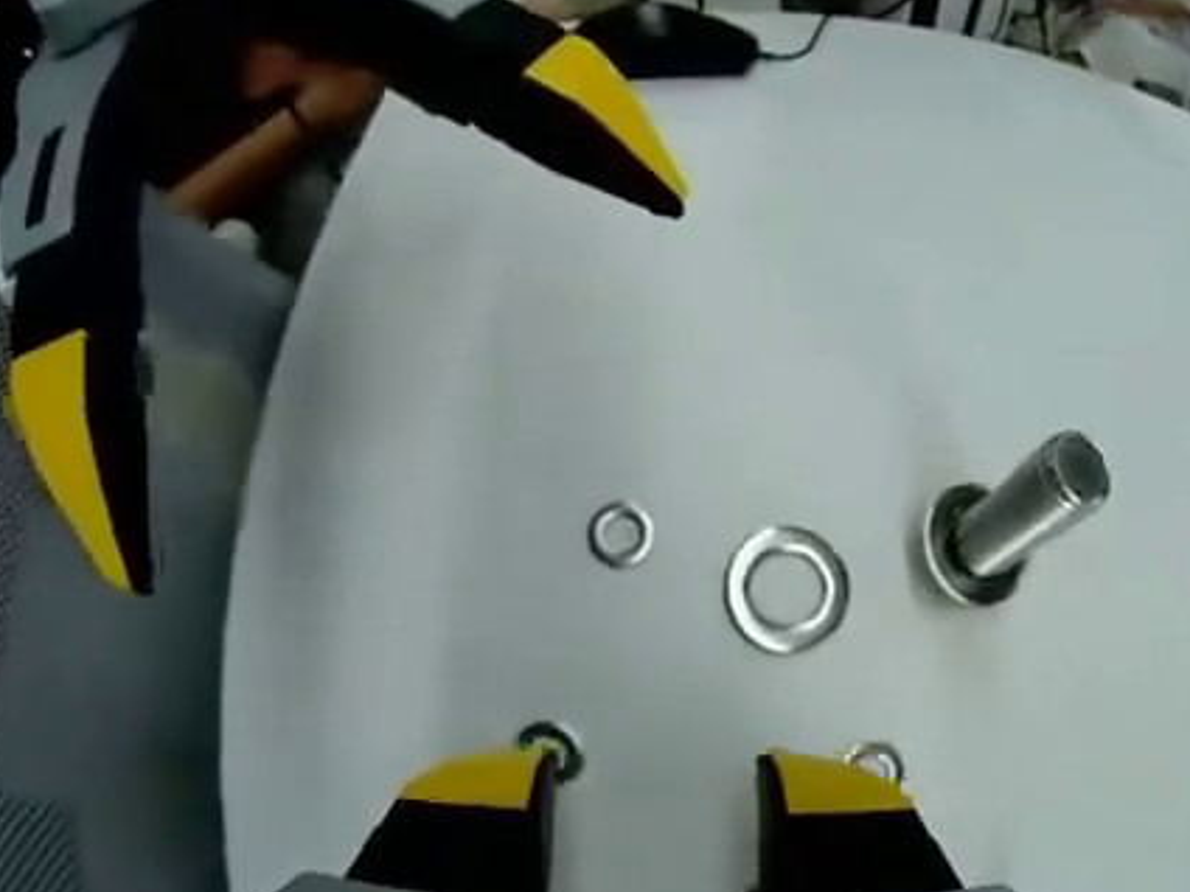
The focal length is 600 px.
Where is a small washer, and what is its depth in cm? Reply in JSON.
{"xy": [767, 542], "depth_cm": 16.7}
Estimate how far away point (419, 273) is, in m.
0.221
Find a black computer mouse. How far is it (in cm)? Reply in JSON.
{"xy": [649, 37], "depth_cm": 25.1}
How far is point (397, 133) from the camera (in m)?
0.270
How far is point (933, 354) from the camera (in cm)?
18.7
